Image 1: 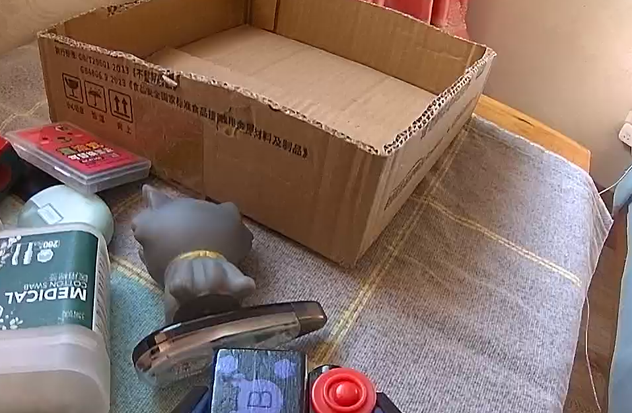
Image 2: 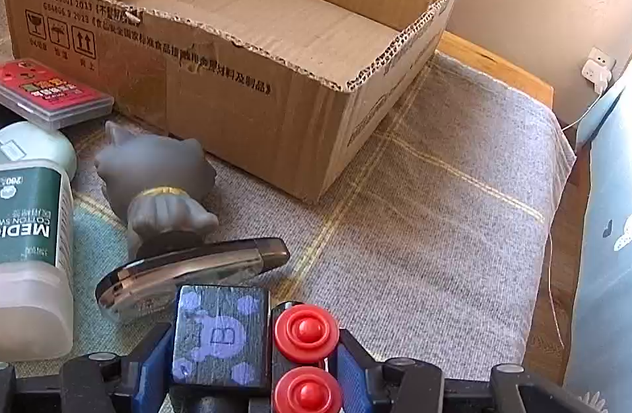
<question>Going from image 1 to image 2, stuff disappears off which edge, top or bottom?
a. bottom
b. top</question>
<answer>b. top</answer>
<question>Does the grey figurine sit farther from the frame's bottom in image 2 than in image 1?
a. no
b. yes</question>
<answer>b. yes</answer>
